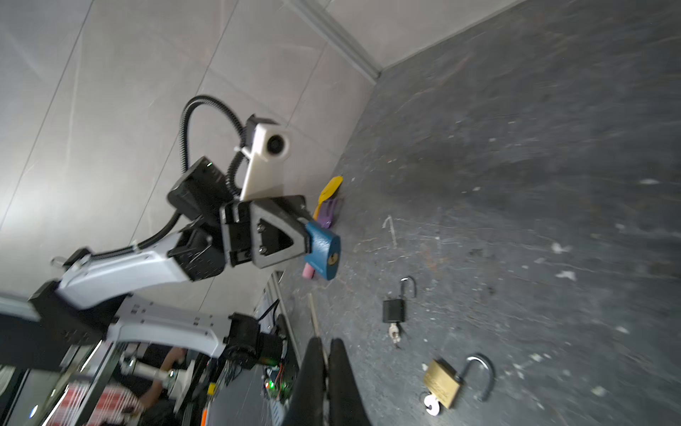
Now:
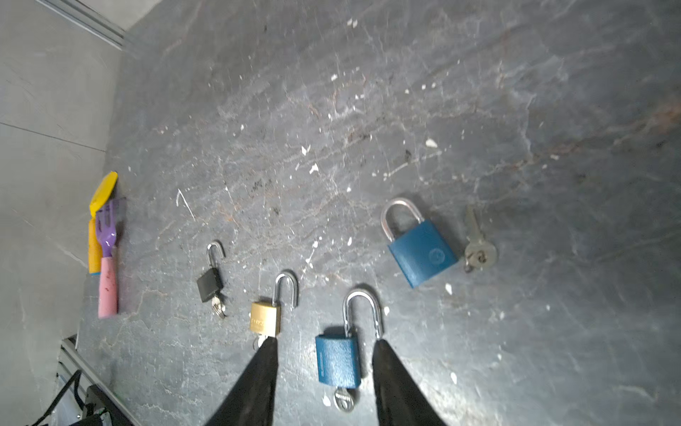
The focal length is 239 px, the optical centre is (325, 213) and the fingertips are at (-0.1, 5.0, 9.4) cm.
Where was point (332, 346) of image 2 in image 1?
out of view
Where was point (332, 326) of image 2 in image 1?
out of view
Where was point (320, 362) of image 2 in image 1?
out of view
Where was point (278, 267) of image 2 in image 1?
[473, 346]
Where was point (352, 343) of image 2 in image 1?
out of view
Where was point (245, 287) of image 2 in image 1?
[427, 337]
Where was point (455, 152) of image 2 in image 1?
out of view
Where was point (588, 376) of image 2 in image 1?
out of view
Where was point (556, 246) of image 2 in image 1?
out of view
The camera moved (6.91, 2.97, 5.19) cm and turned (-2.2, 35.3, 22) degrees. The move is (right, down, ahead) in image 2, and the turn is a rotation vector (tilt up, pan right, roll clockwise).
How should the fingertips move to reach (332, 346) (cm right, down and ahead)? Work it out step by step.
In image 1: out of view, so can't triangulate
Depth by eye ≈ 20.0 cm
Right of the camera ≈ 0.6 cm
Down from the camera ≈ 10.4 cm
Offset = (right, down, depth) - fingertips = (0.6, 10.4, 20.0) - (-0.1, 5.0, 9.4) = (0.7, 5.4, 10.6) cm
Is that point where the fingertips would close? no
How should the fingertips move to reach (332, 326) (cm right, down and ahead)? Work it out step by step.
In image 1: out of view, so can't triangulate
Depth by eye ≈ 21.8 cm
Right of the camera ≈ 0.6 cm
Down from the camera ≈ 9.7 cm
Offset = (right, down, depth) - fingertips = (0.6, 9.7, 21.8) - (-0.1, 5.0, 9.4) = (0.7, 4.7, 12.4) cm
Is that point where the fingertips would close? no
